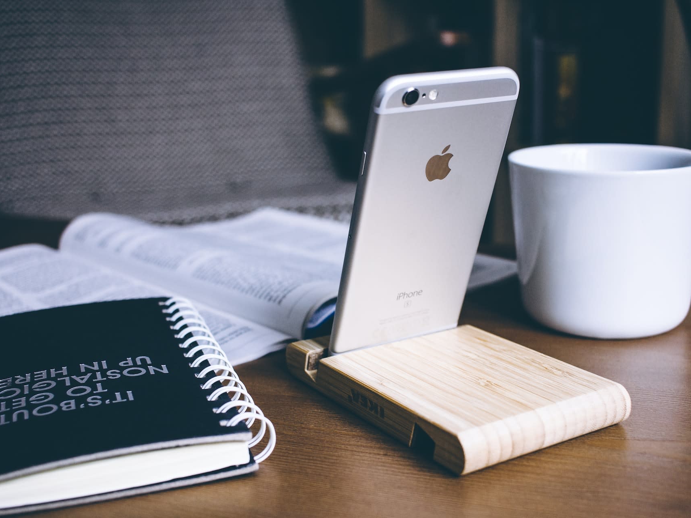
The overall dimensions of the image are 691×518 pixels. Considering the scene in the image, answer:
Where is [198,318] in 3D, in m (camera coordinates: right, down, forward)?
(-0.10, 0.04, 0.44)

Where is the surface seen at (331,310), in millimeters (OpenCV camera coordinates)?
(-10, 38, 485)

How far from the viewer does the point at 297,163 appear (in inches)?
64.2

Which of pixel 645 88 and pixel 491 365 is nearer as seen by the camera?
pixel 491 365

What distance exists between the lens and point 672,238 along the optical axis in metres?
0.44

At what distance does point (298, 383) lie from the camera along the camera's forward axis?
1.35ft

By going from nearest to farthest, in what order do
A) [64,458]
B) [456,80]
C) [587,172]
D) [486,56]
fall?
[64,458], [456,80], [587,172], [486,56]

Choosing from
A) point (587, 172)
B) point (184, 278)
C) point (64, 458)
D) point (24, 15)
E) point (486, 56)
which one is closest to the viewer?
point (64, 458)

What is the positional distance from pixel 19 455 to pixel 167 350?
0.12 metres

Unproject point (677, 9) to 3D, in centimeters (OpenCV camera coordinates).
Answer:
(64, -48, 126)

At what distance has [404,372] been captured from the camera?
14.5 inches

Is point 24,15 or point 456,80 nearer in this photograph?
point 456,80

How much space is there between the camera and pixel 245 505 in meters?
0.28

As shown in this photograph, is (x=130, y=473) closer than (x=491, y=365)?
Yes

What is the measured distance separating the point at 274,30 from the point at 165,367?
4.70ft

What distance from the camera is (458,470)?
0.29m

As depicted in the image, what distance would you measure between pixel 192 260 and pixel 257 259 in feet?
0.20

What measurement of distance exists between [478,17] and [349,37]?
2.19 ft

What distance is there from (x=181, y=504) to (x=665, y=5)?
1366 mm

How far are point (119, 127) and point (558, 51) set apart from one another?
1.06 m

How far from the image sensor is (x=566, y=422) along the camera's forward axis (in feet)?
1.06

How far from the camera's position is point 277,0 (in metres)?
1.67

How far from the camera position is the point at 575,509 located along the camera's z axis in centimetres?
27
